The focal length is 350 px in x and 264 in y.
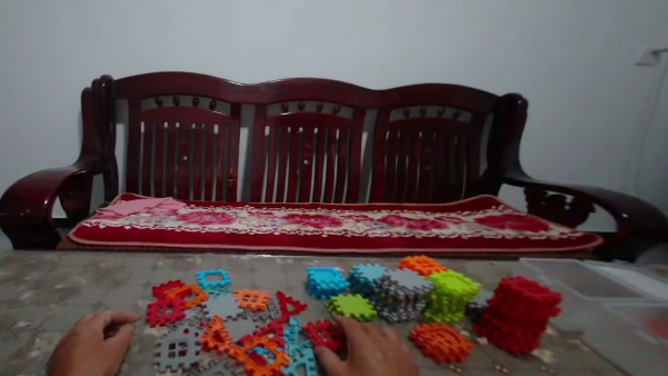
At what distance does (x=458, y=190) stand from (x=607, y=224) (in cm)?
49.1

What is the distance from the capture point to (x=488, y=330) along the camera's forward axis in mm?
545

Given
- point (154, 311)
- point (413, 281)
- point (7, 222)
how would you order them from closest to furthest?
point (154, 311), point (413, 281), point (7, 222)

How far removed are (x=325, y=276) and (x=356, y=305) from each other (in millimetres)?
72

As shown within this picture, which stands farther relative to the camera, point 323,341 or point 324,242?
point 324,242

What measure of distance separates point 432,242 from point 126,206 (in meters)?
1.011

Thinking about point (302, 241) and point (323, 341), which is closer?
point (323, 341)

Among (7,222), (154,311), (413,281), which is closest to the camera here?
(154,311)

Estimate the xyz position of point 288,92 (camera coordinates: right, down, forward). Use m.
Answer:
(-0.190, -0.506, 1.409)

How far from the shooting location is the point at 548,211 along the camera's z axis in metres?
1.566

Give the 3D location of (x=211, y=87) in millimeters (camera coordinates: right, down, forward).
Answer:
(-471, -520, 1287)

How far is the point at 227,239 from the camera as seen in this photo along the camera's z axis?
0.932 metres

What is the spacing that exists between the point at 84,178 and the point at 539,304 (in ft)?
4.110

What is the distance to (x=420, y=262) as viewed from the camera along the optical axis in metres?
0.610

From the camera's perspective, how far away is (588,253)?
1.299m

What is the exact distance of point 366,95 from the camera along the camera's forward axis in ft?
4.864

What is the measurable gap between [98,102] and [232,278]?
107.5 centimetres

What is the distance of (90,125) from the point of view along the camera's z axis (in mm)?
1150

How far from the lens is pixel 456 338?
0.497 meters

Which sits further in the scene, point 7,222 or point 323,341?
point 7,222

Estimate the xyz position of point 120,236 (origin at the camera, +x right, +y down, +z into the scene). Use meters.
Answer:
(-0.582, 0.180, 0.851)

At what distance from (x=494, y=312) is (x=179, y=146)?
1.184 metres

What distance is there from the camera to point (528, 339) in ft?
1.711
